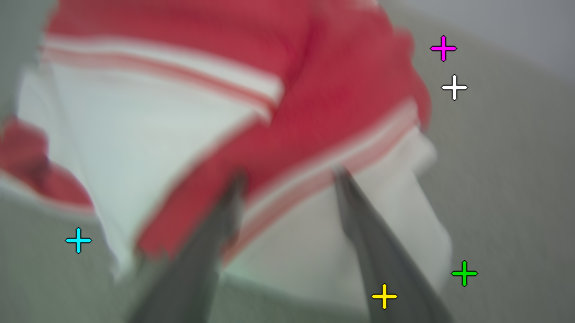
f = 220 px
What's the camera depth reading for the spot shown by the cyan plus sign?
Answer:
The spot shown by the cyan plus sign is at a depth of 0.117 m.
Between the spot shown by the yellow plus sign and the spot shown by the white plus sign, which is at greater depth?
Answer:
For the spot shown by the yellow plus sign versus the spot shown by the white plus sign, the deeper object is the spot shown by the white plus sign.
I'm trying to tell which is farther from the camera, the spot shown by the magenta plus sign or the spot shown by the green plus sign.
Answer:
Out of the spot shown by the magenta plus sign and the spot shown by the green plus sign, the one further from the camera is the spot shown by the magenta plus sign.
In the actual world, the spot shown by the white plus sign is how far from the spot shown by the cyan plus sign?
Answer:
The distance from the spot shown by the white plus sign to the spot shown by the cyan plus sign is 0.281 m.
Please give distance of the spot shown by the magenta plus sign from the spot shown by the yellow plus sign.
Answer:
Between the spot shown by the magenta plus sign and the spot shown by the yellow plus sign, the distance is 0.235 m.
